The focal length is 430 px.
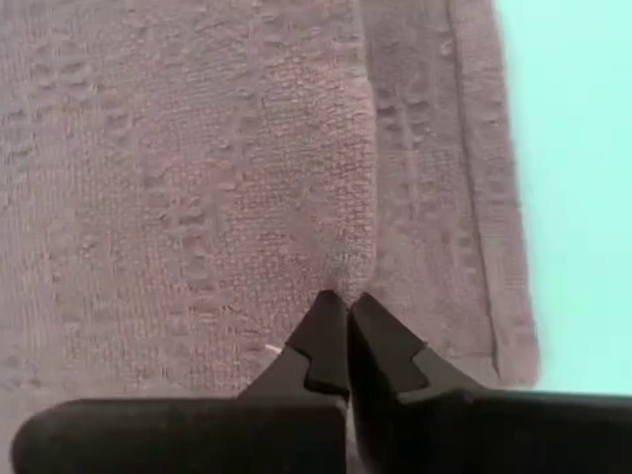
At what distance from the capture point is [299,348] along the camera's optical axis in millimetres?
73

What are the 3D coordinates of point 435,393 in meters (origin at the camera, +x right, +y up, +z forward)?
(0.017, -0.022, 0.060)

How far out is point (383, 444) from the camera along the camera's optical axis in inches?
2.65

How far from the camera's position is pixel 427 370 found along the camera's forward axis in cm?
6.7

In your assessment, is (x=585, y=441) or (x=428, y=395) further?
(x=428, y=395)

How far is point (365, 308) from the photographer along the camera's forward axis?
0.09 m

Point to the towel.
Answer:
(163, 184)

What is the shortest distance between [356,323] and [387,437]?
0.02 m

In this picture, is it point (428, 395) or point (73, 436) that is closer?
point (73, 436)

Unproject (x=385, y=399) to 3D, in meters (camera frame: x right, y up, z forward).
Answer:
(0.010, -0.025, 0.065)

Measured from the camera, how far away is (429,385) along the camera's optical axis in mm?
62

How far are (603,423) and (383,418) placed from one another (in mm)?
36

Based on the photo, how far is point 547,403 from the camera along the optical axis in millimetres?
37

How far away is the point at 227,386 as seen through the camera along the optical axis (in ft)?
0.43

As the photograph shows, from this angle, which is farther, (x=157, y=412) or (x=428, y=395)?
(x=428, y=395)

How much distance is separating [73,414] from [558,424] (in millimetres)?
40

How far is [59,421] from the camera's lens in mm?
33
